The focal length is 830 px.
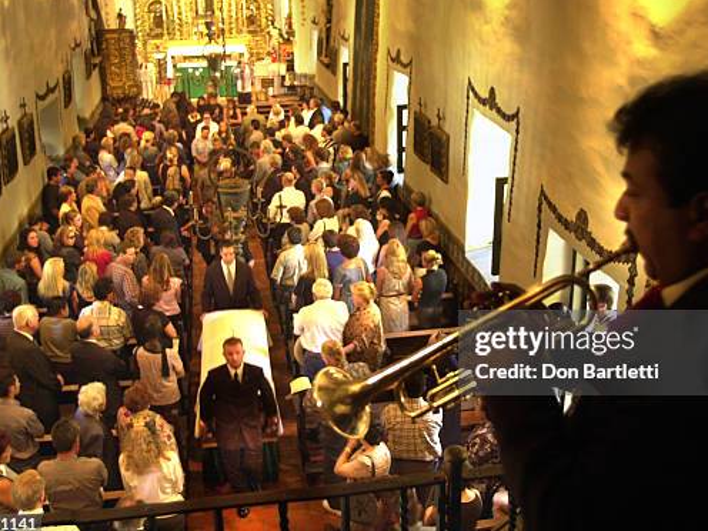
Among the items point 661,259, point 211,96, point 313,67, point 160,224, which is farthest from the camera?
point 313,67

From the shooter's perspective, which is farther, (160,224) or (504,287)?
(160,224)

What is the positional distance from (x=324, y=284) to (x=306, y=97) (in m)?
16.5

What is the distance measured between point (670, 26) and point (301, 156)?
834 centimetres

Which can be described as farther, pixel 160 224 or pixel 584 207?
pixel 160 224

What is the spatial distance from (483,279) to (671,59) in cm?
466

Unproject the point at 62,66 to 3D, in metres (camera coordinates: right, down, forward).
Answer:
(-5.89, -4.02, 16.98)

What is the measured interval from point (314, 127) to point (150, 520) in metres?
13.9

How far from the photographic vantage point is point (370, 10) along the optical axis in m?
15.7

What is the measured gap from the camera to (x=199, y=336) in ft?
33.6

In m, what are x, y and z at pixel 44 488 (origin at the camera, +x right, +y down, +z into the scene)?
(-1.88, 1.36, 5.16)

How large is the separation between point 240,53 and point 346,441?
25.6 m

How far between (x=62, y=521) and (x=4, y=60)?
1086 cm

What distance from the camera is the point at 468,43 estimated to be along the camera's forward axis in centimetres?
1026

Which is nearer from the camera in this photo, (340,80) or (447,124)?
(447,124)

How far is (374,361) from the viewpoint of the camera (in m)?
7.29

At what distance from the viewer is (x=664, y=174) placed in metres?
1.51

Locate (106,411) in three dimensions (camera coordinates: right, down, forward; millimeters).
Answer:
(-2038, 1205, 6945)

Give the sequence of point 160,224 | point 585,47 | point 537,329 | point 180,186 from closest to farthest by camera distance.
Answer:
point 537,329 → point 585,47 → point 160,224 → point 180,186

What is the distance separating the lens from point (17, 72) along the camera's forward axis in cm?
1293

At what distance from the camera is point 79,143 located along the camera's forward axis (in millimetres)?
14123

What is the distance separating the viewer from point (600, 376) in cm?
179

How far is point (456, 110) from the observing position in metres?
10.9
